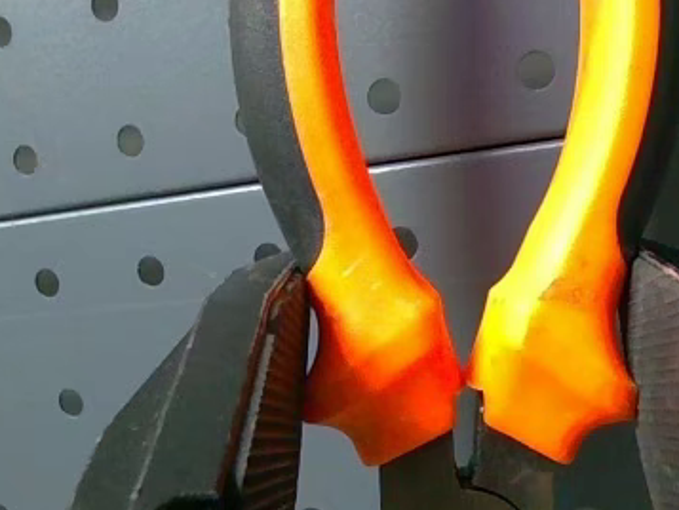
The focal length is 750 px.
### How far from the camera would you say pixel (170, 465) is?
Somewhere near 6.4 centimeters.

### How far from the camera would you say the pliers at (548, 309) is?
Somewhere near 8.4 centimeters.

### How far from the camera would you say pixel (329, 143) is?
Somewhere near 8.7 centimeters.

